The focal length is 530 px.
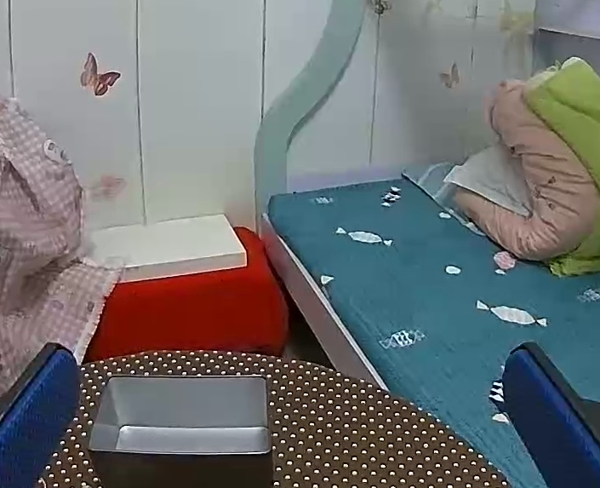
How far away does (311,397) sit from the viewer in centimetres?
52.0

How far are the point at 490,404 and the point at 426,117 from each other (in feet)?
4.027

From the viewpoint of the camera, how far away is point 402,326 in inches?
43.77

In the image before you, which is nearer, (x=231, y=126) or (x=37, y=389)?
(x=37, y=389)

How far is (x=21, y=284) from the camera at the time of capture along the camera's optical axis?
1.153 meters

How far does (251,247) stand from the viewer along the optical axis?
5.453 feet

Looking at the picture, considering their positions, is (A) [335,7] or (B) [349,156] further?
(B) [349,156]

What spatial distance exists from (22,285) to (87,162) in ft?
1.718

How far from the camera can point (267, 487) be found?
38.6cm

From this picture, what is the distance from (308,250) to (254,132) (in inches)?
18.82

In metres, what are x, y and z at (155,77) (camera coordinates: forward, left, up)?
(1.501, 0.441, 0.500)

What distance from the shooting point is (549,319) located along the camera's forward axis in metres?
1.111

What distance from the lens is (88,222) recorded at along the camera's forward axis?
5.294 ft

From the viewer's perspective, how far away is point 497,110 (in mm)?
1476

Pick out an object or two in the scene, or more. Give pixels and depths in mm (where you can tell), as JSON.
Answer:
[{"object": "teal mattress", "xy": [591, 345], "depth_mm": 1011}, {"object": "open grey tin box", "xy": [182, 447]}]

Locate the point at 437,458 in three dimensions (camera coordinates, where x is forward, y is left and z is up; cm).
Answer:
(43.9, -12.5, -19.6)

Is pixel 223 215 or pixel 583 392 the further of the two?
pixel 223 215

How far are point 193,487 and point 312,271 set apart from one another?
3.296ft
